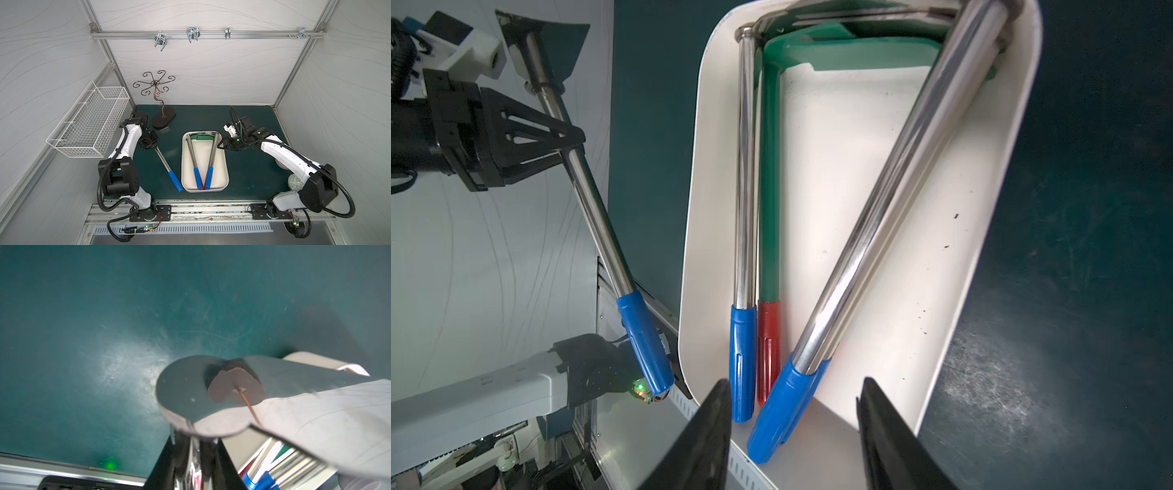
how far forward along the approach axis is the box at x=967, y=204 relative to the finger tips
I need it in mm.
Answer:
133mm
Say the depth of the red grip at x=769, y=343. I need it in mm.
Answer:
293mm
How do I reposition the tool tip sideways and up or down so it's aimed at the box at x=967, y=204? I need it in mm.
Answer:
right 133mm; up 19mm
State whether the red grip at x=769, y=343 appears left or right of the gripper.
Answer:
left
